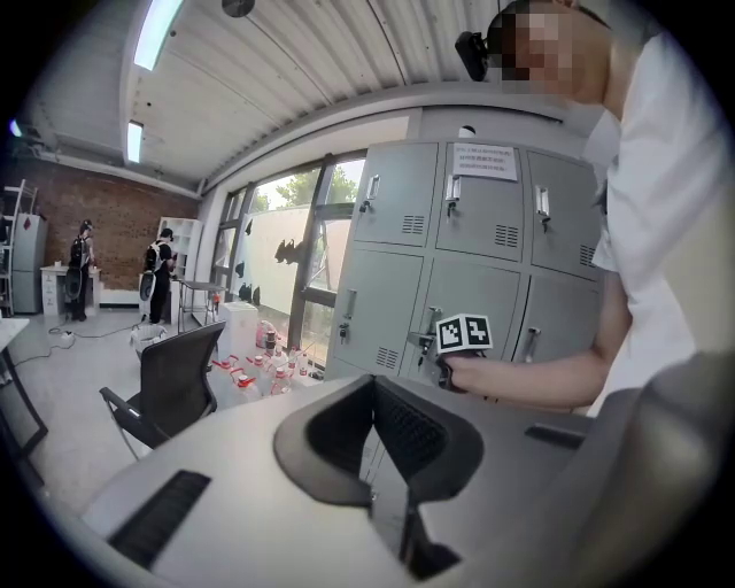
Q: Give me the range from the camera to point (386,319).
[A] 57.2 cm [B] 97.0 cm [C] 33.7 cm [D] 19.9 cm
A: [A]
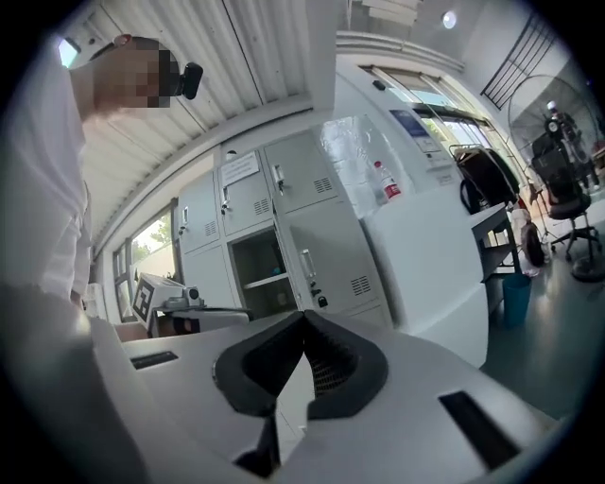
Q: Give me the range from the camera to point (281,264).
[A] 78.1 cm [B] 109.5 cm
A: [A]
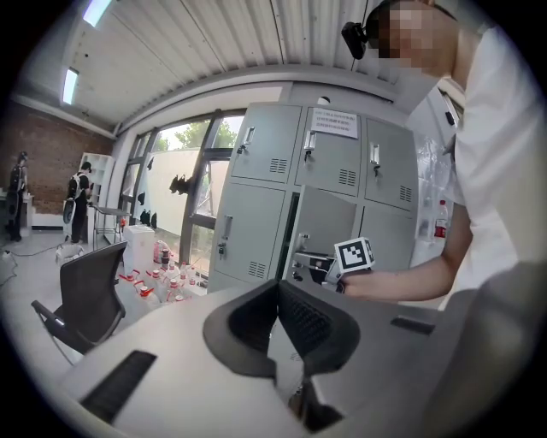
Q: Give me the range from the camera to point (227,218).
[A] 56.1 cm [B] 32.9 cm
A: [A]
